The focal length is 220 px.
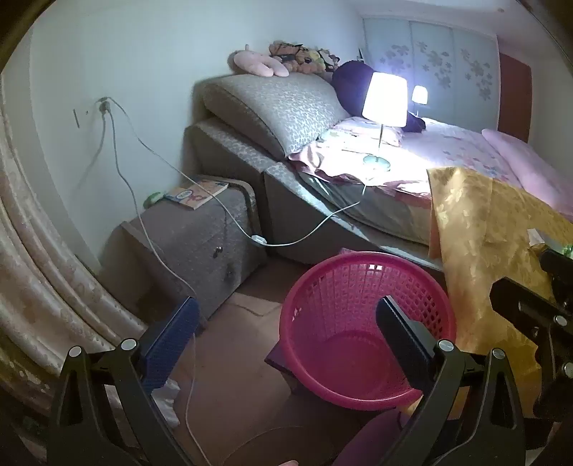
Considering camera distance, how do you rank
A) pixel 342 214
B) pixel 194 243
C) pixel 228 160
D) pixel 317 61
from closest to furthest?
1. pixel 194 243
2. pixel 342 214
3. pixel 228 160
4. pixel 317 61

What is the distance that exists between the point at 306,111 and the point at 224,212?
639 mm

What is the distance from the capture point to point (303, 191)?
0.791 metres

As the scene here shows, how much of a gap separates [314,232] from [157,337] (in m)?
0.770

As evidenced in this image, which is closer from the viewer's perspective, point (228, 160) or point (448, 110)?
point (228, 160)

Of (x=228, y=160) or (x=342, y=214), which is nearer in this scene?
(x=342, y=214)

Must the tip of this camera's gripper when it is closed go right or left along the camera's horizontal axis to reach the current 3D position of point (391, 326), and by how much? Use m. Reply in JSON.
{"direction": "right", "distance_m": 0.047}

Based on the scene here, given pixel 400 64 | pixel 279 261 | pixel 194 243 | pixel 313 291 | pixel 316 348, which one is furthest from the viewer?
pixel 400 64

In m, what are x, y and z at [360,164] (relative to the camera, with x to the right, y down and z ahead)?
(0.279, -0.279, 0.773)

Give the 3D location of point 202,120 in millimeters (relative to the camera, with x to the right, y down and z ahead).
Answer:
(-386, -544, 864)

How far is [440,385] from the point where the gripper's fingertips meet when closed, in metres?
0.100

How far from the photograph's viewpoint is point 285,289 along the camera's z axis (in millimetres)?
943

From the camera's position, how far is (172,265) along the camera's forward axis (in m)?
0.625

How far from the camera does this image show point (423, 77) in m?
2.144

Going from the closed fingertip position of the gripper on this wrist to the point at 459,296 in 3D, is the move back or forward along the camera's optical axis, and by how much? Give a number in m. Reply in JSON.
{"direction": "forward", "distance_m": 0.057}

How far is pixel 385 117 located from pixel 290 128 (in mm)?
394

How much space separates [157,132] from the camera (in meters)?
0.747

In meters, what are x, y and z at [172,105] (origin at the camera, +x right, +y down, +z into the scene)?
(-0.501, -0.587, 0.752)

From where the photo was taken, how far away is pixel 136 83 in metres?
0.568

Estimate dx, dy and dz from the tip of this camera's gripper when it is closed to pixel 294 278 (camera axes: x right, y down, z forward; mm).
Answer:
(39, 143, 852)

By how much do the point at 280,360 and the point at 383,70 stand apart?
3772mm

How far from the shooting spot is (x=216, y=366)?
2.269ft

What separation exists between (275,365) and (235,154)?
0.744 m

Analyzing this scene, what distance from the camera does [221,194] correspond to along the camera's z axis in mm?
786

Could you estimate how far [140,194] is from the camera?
0.776 meters

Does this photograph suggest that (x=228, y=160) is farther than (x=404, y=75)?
No

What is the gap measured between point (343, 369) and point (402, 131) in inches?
54.65
